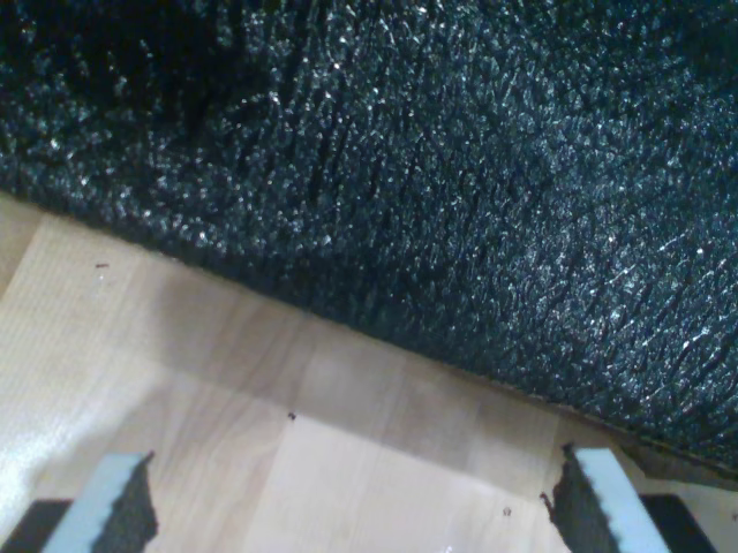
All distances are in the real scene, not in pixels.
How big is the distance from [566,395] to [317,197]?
113 millimetres

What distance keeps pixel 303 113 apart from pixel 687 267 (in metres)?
0.158

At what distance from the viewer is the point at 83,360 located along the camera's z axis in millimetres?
288

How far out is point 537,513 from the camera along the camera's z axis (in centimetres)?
33.6

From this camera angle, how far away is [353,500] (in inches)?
12.25

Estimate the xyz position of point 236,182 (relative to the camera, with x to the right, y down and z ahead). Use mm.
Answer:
(-44, -32, 230)

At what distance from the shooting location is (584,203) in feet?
0.872

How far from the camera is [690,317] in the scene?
271 mm

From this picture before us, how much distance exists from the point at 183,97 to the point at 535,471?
0.233 meters

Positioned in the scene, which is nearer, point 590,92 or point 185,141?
point 185,141

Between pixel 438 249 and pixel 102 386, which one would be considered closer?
pixel 438 249

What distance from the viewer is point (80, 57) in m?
0.224

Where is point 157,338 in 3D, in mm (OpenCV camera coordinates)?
(-90, 24, 298)

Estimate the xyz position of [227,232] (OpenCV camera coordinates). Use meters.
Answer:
(-0.046, -0.016, 0.228)

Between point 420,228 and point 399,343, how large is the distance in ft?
0.133

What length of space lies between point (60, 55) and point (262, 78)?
0.206 feet

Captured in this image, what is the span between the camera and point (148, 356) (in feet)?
0.969

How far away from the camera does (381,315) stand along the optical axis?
238 mm

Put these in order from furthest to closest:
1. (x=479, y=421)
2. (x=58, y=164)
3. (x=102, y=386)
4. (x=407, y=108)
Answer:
1. (x=479, y=421)
2. (x=102, y=386)
3. (x=407, y=108)
4. (x=58, y=164)

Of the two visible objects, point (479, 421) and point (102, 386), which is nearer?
point (102, 386)

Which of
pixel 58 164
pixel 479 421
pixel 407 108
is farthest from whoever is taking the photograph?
pixel 479 421

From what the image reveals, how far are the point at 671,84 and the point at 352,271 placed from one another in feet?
0.531

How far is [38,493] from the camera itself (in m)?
0.275
